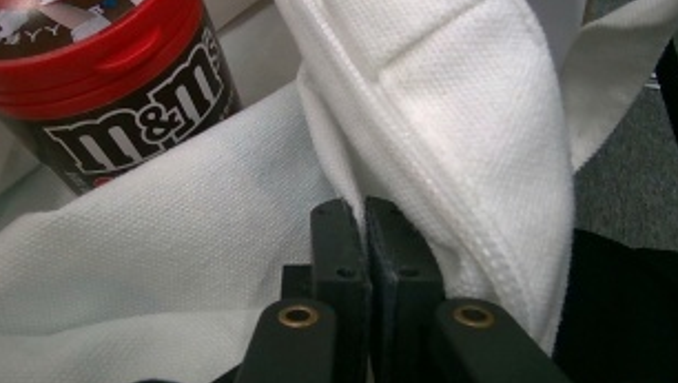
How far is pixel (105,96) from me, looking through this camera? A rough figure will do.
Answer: 11 centimetres.
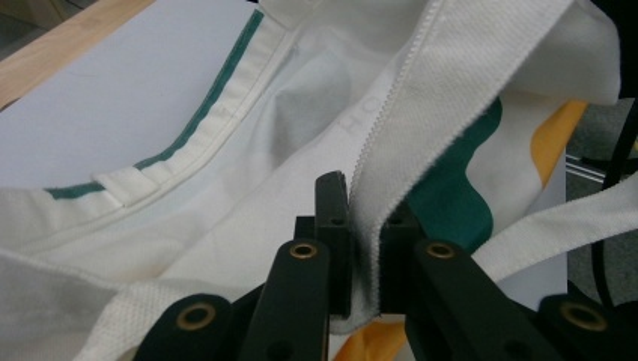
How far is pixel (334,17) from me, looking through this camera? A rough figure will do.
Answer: 26 centimetres.
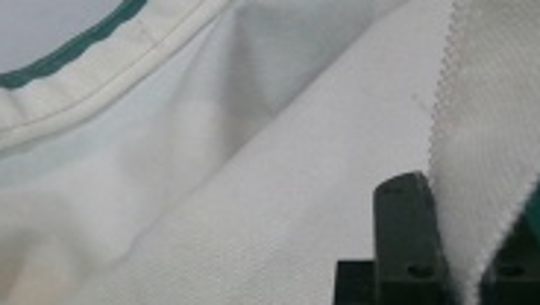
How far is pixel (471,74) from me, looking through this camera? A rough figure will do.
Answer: 10 centimetres.
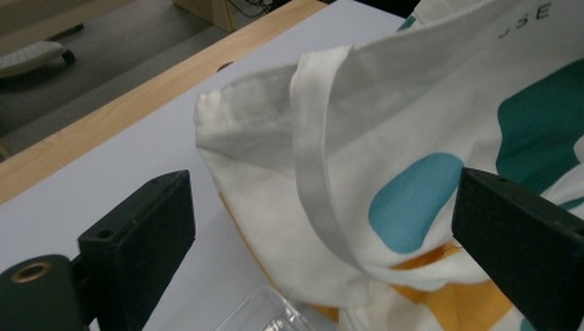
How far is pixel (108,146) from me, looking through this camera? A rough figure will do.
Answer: 35 centimetres.
